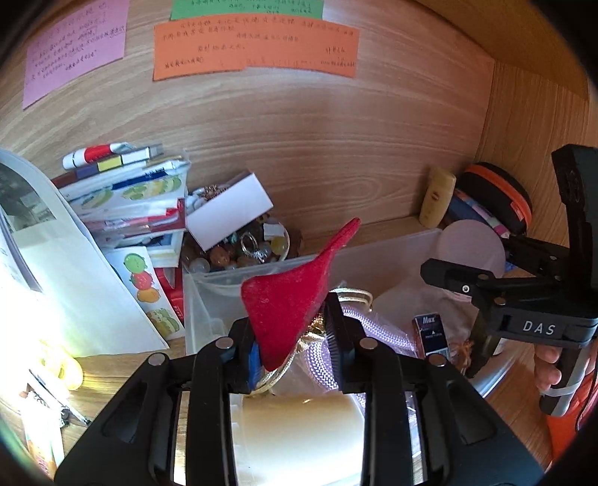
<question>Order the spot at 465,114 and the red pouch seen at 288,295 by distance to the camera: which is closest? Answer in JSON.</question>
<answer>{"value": "red pouch seen at 288,295"}</answer>
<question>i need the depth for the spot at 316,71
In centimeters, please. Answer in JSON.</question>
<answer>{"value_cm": 18.8}</answer>
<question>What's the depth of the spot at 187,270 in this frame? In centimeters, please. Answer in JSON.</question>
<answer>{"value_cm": 17.4}</answer>
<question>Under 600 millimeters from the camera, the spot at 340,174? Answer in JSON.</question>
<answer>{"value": true}</answer>
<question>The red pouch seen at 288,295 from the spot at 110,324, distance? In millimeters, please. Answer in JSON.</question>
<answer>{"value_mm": 165}</answer>
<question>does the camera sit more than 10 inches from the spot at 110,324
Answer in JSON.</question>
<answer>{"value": false}</answer>
